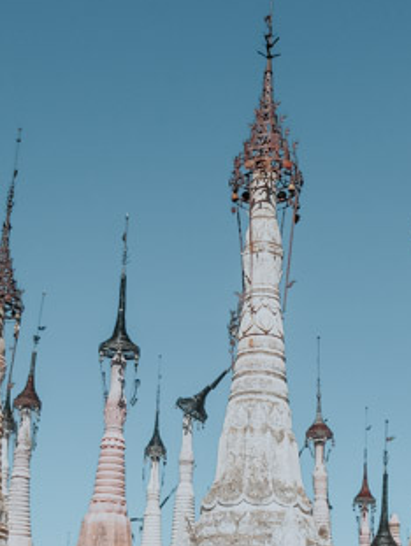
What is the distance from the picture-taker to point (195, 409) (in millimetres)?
32066

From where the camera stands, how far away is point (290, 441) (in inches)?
466

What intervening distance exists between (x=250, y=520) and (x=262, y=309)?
3.16 meters

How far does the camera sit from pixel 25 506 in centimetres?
2692

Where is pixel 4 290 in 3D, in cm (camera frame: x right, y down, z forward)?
(-401, 38, 1751)

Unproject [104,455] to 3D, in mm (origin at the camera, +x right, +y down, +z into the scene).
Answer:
(-3008, 5418, 25365)

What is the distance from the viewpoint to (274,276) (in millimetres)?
12980

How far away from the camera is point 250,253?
1336cm

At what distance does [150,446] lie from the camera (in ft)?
112

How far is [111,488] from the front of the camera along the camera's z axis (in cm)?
2483

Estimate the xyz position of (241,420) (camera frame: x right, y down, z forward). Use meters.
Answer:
(0.50, 2.03, 11.85)

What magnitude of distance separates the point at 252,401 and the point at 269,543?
2.32 meters

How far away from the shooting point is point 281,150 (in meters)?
14.4

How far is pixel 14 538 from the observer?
25393mm
